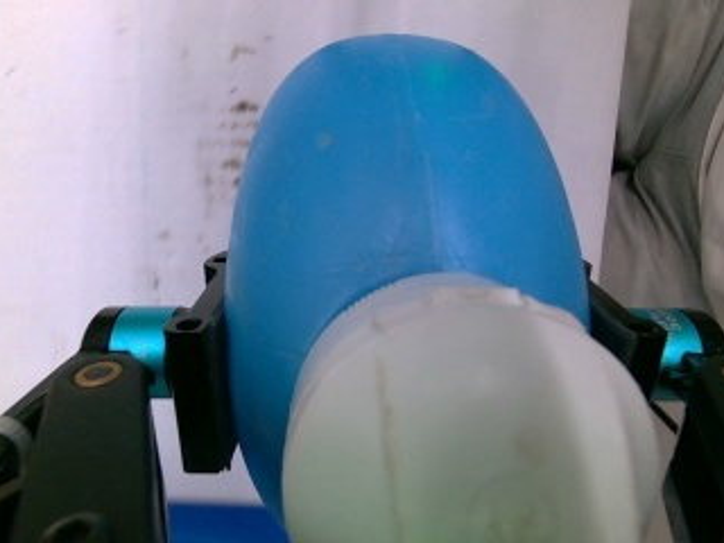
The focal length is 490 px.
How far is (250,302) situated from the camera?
79 mm

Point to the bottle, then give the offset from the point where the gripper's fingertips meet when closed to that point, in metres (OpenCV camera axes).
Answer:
[401,213], offset (-0.001, -0.016, -0.040)

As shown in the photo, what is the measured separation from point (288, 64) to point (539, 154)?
24.8 centimetres

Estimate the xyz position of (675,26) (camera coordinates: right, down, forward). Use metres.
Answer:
(0.267, -0.209, 0.423)

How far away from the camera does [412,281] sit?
0.067 meters

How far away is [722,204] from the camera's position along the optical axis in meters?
0.420

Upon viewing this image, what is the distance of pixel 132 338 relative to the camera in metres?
0.084

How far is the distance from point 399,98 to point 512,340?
0.046 meters

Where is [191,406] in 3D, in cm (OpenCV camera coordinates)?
(-2.8, 2.2, 8.0)

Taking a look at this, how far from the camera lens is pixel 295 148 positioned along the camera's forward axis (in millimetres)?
81

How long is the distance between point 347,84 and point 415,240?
32 mm

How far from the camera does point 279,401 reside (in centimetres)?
7.6

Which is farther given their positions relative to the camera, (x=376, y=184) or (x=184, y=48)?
(x=184, y=48)

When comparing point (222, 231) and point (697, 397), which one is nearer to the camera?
point (697, 397)

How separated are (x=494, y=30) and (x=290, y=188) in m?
0.281

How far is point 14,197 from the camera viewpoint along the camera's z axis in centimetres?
29.8

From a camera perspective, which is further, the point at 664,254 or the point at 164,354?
the point at 664,254

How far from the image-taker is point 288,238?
7.7 cm
